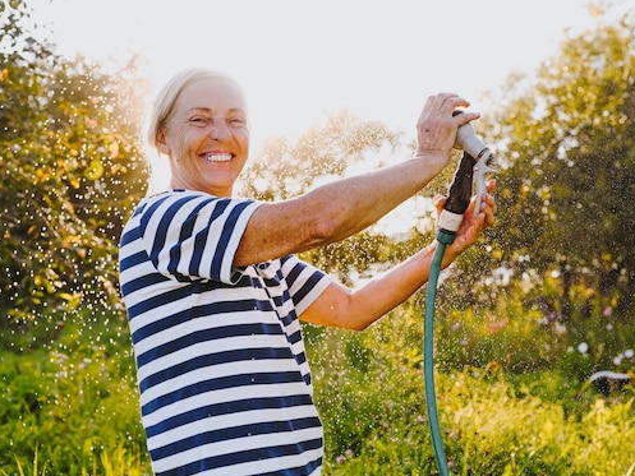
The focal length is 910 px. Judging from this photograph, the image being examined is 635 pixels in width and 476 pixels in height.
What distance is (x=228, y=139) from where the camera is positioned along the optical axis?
1.60m

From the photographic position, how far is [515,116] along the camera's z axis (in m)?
5.58

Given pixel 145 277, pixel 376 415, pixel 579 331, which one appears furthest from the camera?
pixel 579 331

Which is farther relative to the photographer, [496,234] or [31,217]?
[496,234]

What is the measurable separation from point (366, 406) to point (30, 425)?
65.3 inches

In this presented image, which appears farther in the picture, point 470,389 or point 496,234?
point 496,234

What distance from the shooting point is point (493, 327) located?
5.14 m

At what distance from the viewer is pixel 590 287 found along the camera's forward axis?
5.34 metres

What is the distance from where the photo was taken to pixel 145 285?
1421 mm

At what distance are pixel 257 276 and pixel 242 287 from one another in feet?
0.27

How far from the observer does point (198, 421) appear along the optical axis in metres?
1.35

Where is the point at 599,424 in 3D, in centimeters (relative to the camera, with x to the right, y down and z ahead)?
(108, 72, 350)

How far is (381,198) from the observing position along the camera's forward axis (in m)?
1.33

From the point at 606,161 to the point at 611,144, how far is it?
4.1 inches

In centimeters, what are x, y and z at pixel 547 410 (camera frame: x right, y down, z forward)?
(100, 75, 395)

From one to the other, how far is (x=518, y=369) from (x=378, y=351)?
110cm

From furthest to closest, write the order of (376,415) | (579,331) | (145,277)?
(579,331) > (376,415) > (145,277)

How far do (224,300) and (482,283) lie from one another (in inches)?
159

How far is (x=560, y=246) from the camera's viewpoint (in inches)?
206

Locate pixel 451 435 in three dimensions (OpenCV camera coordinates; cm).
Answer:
(47, 69, 316)

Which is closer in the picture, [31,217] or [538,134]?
[31,217]

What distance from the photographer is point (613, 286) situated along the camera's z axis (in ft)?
17.5

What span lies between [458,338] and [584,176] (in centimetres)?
120
